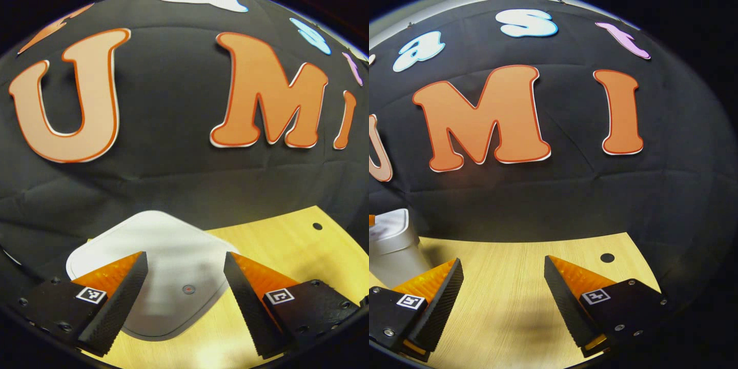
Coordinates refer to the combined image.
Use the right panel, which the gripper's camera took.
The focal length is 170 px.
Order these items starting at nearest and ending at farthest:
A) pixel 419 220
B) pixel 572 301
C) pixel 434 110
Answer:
1. pixel 572 301
2. pixel 434 110
3. pixel 419 220

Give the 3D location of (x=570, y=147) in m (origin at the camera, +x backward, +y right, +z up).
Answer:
(-0.521, 0.060, 0.133)

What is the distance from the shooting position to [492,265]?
538 millimetres

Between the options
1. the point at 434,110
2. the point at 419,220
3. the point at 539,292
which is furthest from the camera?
the point at 419,220

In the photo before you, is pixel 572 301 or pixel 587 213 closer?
pixel 572 301

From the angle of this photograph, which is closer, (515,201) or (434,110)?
(434,110)

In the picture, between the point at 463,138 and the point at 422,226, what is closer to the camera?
the point at 463,138

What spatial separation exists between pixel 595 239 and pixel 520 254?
0.35m

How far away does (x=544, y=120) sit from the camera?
0.47 meters

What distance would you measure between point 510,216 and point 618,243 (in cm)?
52.4

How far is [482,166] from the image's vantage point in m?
0.49

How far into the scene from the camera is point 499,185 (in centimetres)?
53.4

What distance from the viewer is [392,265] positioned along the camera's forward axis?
0.24 meters

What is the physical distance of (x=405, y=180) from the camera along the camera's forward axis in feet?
1.50

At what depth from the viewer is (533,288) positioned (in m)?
0.45

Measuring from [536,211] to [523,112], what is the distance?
0.39 m

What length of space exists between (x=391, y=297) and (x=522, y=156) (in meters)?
0.49

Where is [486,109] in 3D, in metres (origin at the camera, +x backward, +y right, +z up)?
(-0.410, -0.175, 0.252)

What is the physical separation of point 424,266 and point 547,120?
65.1 cm

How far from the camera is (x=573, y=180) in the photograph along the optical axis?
57.4 cm

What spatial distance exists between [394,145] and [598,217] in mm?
879

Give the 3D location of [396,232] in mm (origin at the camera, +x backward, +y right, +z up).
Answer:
(-261, -388, -145)

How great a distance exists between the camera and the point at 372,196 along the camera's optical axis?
430 millimetres
